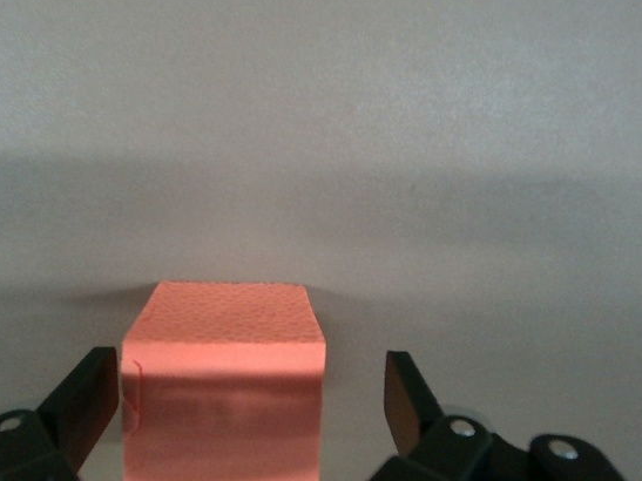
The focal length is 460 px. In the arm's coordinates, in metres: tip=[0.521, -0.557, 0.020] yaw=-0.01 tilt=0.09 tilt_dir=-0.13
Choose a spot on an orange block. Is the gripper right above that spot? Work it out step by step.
Orange block: at (224, 377)
Going straight down, the gripper lands at: (252, 376)
Error right in the image ≈ -0.008 m
Error up in the image ≈ 0.017 m
Image right, in the arm's axes = (cos(yaw), sin(yaw)) = (cos(-0.01), sin(-0.01)) = (1.000, -0.010)
Image up, in the arm's axes = (-sin(yaw), cos(yaw)) = (0.010, 1.000)
Move = error right * image right + error up * image up = -0.008 * (1.000, -0.010) + 0.017 * (0.010, 1.000) = (-0.008, 0.017) m
Goal = tip + move = (0.521, -0.557) + (-0.008, 0.017) = (0.513, -0.540) m
Distance to move = sqrt((-0.008)^2 + 0.017^2) = 0.019 m
Lined up (within 0.02 m)? 0.019 < 0.02, so yes
